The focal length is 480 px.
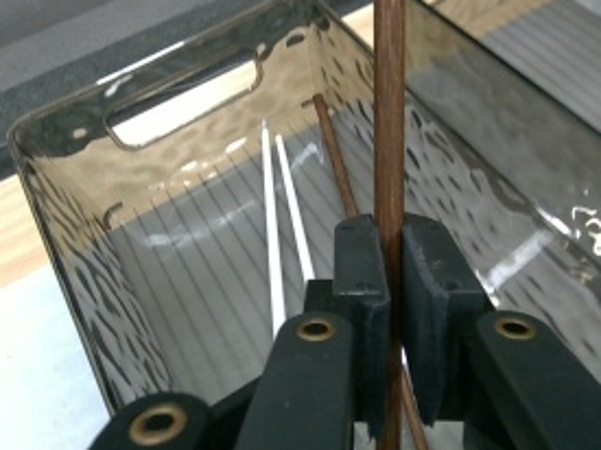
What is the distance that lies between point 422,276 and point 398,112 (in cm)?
3.2

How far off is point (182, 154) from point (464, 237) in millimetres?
165

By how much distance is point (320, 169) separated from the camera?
27.2 centimetres

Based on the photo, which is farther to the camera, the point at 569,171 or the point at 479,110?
the point at 479,110

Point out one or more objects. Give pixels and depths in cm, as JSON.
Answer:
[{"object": "brown wooden chopstick", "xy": [390, 90], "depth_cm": 8.8}]

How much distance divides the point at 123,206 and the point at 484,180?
0.198m

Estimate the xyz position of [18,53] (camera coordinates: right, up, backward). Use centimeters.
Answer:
(-87.4, 53.7, -156.1)

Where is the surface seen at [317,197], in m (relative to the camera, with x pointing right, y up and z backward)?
(0.010, 0.015, -0.262)

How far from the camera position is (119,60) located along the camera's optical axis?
4.876ft

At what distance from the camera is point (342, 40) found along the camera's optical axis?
9.02 inches

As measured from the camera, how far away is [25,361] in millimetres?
245

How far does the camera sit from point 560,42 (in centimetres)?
29.4

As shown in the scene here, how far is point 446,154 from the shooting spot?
0.641 feet

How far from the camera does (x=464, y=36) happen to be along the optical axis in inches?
8.12

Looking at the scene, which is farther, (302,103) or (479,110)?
(302,103)

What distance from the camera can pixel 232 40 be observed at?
9.39 inches

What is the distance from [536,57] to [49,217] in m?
0.287

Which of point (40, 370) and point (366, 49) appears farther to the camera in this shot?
point (40, 370)
